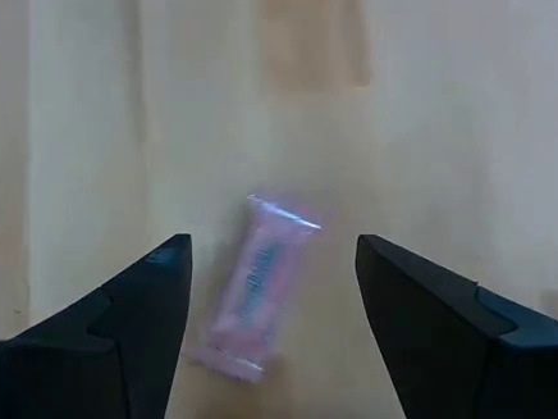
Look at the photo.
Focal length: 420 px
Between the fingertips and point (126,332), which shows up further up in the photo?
the fingertips

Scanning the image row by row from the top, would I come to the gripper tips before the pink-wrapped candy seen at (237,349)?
yes

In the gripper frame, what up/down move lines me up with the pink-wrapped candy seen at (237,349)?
4.1 cm down

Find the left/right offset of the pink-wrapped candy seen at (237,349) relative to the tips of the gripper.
1.3 cm left

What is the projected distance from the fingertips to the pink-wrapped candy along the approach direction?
1.3 cm

